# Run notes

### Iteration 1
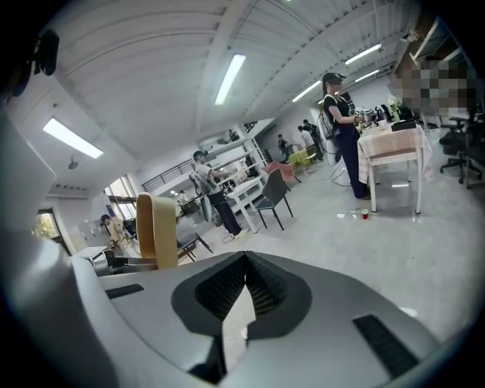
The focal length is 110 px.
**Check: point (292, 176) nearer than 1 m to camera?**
no


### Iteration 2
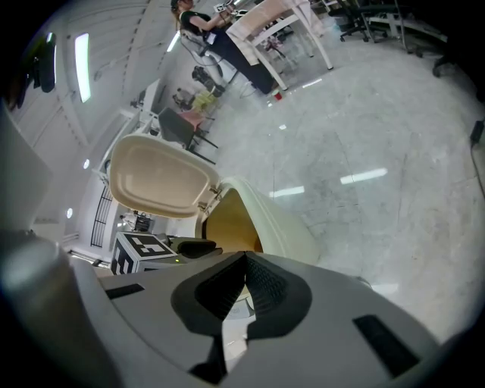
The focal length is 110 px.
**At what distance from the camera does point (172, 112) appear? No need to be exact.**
0.9 m

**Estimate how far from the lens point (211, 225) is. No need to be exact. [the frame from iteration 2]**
0.3 m

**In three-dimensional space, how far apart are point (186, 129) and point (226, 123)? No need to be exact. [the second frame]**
0.8 m

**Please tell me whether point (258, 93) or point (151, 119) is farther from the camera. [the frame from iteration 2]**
point (151, 119)

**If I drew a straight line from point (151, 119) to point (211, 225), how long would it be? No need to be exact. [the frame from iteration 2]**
3.6 m

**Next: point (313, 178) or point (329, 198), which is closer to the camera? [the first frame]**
point (329, 198)

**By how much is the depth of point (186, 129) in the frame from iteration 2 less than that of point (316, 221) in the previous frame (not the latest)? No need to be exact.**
0.2 m

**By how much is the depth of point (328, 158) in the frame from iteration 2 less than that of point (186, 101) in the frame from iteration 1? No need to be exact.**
1.3 m

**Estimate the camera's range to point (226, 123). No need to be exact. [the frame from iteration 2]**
1.6 m

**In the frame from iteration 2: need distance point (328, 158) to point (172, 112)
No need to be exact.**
1.4 m

